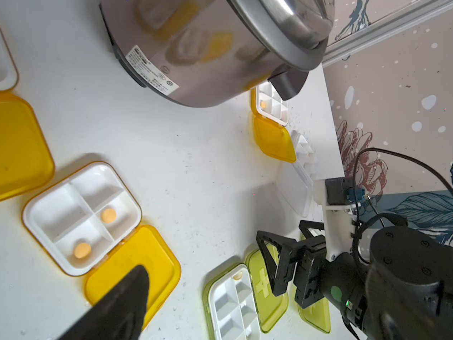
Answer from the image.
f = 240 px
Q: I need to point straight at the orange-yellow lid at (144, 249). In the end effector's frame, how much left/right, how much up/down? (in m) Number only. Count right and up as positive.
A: (-0.11, -0.11)
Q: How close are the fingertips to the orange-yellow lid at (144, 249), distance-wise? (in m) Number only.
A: 0.19
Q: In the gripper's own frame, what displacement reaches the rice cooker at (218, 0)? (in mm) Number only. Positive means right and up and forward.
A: (-25, 92, 121)
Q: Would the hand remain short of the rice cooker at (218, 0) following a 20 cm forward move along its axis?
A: No
